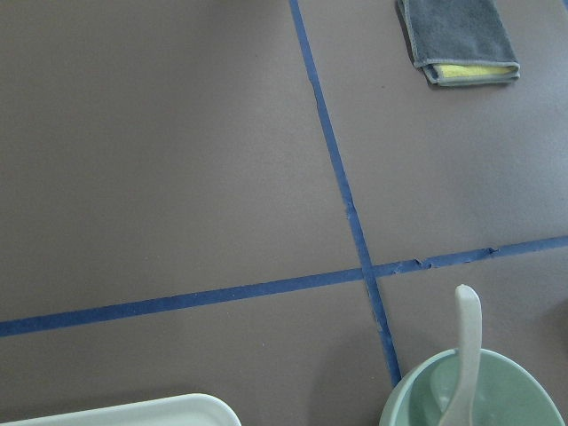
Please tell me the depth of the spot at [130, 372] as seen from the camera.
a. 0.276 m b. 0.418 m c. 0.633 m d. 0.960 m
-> a
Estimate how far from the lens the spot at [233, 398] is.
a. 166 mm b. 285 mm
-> b
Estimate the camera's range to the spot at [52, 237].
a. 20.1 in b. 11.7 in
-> b
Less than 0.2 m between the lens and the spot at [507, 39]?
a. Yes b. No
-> b
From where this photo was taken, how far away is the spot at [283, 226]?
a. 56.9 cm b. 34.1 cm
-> b
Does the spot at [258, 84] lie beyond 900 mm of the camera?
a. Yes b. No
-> b
